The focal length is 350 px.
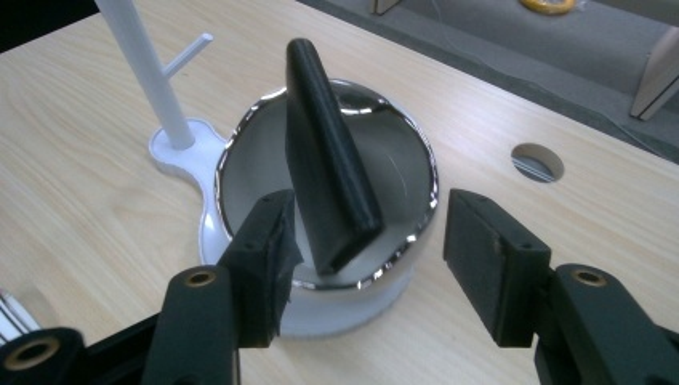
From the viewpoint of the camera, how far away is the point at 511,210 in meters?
0.293

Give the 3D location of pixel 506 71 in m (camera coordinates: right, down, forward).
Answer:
(0.707, -0.508, 1.458)

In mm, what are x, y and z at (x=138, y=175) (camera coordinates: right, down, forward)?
(-174, -14, 300)

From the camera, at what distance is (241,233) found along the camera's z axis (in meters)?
0.079

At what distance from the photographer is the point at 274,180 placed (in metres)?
0.227

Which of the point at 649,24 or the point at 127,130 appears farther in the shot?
the point at 649,24

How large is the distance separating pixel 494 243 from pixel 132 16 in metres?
0.248

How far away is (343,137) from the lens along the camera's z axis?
3.66 inches

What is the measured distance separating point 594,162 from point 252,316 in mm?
371

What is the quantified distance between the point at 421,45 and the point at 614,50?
2.864 ft

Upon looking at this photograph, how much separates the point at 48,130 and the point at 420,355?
381mm

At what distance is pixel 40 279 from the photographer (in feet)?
0.806

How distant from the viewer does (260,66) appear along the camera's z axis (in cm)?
39.4

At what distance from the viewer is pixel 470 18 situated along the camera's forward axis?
1714mm

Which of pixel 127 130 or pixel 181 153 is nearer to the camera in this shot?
pixel 181 153

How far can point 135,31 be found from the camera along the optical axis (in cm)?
22.4

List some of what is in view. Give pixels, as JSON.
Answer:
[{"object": "black case", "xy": [325, 170]}]

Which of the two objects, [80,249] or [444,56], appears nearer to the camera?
[80,249]
